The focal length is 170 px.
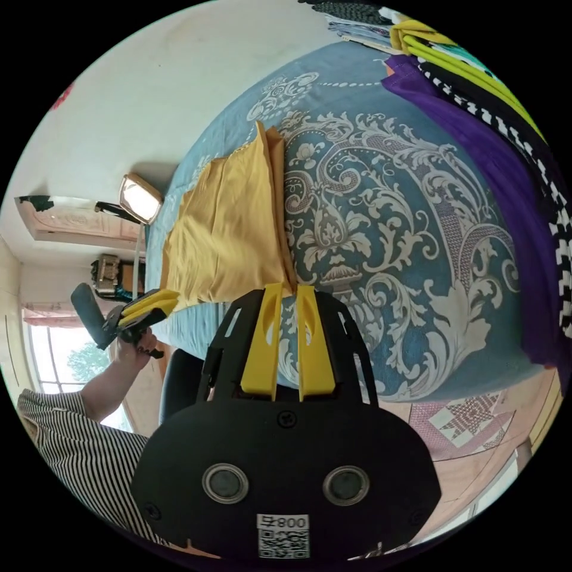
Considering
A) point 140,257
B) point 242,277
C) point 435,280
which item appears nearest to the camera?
point 435,280

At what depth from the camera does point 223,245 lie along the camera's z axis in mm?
310

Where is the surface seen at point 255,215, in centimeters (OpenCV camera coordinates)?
(-5.7, -12.8, 26.3)

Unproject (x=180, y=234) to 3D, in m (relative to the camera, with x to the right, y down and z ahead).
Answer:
(-0.394, -0.210, 0.516)

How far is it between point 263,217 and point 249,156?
18.5 cm

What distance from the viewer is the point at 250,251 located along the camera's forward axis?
10.27 inches

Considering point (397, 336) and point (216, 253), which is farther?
point (216, 253)

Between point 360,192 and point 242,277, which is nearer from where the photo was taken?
point 360,192

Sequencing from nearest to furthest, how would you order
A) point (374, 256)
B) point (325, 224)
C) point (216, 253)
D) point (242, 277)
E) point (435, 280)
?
point (435, 280) → point (374, 256) → point (325, 224) → point (242, 277) → point (216, 253)

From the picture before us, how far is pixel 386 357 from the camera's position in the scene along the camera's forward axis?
144 millimetres

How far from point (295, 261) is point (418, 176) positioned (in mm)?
187

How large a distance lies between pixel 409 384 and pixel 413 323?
64 millimetres

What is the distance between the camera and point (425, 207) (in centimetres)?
12.5

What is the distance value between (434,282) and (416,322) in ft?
0.14

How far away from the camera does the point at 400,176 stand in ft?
0.46

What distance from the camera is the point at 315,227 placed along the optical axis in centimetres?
20.5

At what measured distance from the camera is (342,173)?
18.2 centimetres

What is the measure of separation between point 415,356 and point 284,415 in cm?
14.8

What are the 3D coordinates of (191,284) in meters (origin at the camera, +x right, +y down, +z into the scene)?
(-0.269, -0.021, 0.417)

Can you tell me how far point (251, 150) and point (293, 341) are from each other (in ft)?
1.29

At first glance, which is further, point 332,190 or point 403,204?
point 332,190

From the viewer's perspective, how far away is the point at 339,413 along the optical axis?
0.05 metres

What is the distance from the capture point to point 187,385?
0.46 metres
